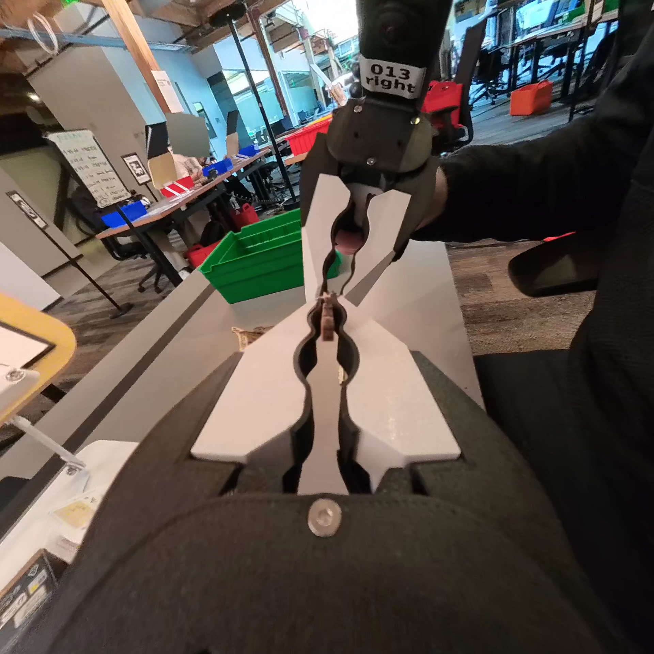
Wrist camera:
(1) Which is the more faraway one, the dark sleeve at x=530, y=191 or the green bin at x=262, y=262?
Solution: In terms of distance to the camera, between the dark sleeve at x=530, y=191 and the green bin at x=262, y=262 the larger belongs to the green bin.
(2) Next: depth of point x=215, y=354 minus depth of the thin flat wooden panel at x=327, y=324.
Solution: The depth of point x=215, y=354 exceeds that of the thin flat wooden panel at x=327, y=324 by 15.2 inches.
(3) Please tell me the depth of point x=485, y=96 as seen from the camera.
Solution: The camera depth at point x=485, y=96 is 194.2 inches.
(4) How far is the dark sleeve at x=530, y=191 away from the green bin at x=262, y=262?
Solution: A string stretched from the dark sleeve at x=530, y=191 to the green bin at x=262, y=262 would measure 17.0 inches.
